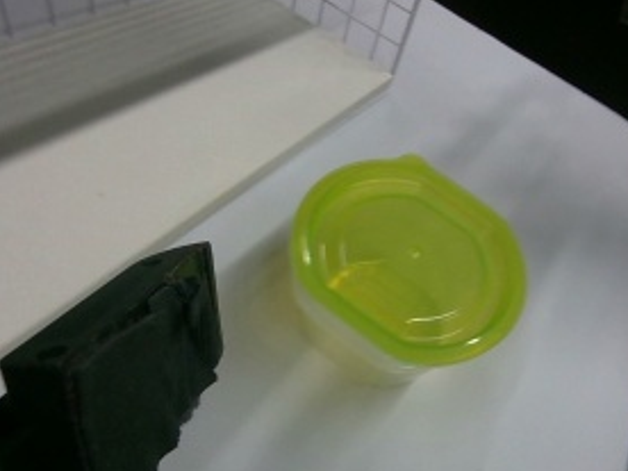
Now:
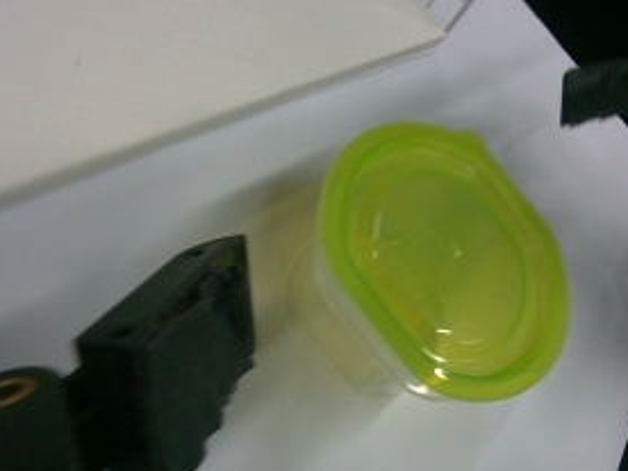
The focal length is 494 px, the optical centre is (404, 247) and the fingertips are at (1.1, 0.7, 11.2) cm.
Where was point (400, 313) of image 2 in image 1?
[374, 314]
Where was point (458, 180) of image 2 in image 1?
[406, 196]
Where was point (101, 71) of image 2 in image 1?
[118, 195]
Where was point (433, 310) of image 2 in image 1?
[405, 304]
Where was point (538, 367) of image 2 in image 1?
[510, 316]
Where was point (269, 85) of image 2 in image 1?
[248, 165]
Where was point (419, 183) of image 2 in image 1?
[373, 208]
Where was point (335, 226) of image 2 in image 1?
[306, 260]
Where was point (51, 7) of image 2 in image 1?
[73, 161]
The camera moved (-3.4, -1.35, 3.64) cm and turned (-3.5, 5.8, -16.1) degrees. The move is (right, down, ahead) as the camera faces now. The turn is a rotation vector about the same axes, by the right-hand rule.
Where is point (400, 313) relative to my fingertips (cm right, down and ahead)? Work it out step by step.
In image 1: (374, 314)
Lens distortion: small
Without the rotation = (374, 314) rotated by (3.5, -5.8, 16.1) degrees = (311, 267)
Shift in x = 311 − 400 = -89 px
Pixels from centre = 311 − 404 = -93 px
Depth = (focal length × move right − pixels from centre × move ahead) / shift = (494 × (-3.4) − (-93) × 3.64) / (-89) = (-1679.6 − (-338.52)) / (-89) = -1341.08 / (-89) = 15.1 cm
Right of the camera = (x − centre x) × depth / focal length = (400 − 404) × 15.1 / 494 = -0.1 cm
Down from the camera = (y − centre y) × depth / focal length = (313 − 247) × 15.1 / 494 = 2.0 cm
Offset = (right, down, depth) − fingertips = (-0.1, 2.0, 15.1) − (1.1, 0.7, 11.2) = (-1.2, 1.3, 3.9) cm
Between the fingers? no
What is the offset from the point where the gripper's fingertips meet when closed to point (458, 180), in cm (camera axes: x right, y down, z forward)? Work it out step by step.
In image 1: (406, 196)
Lens distortion: small
Without the rotation = (406, 196) rotated by (3.5, -5.8, 16.1) degrees = (375, 161)
Shift in x = 375 − 458 = -83 px
Pixels from centre = 375 − 404 = -29 px
Depth = (focal length × move right − pixels from centre × move ahead) / shift = (494 × (-3.4) − (-29) × 3.64) / (-83) = (-1679.6 − (-105.56)) / (-83) = -1574.04 / (-83) = 19.0 cm
Right of the camera = (x − centre x) × depth / focal length = (458 − 404) × 19.0 / 494 = 2.1 cm
Down from the camera = (y − centre y) × depth / focal length = (180 − 247) × 19.0 / 494 = -2.6 cm
Offset = (right, down, depth) − fingertips = (2.1, -2.6, 19.0) − (1.1, 0.7, 11.2) = (1.0, -3.3, 7.8) cm
Between the fingers? no
